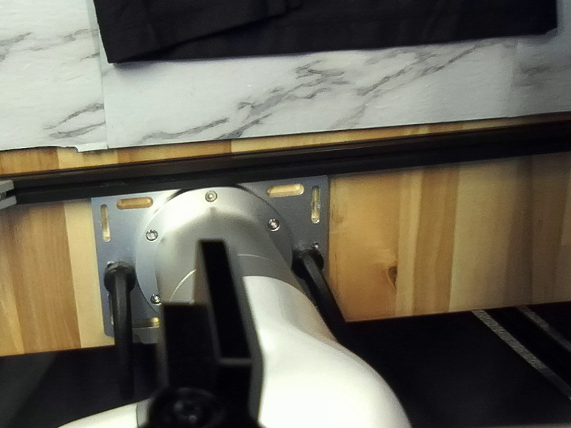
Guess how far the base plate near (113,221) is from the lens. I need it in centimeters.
60.0 centimeters.

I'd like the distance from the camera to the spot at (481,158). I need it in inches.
Estimated at 25.5 inches.

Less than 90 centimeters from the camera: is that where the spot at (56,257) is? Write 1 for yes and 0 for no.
1

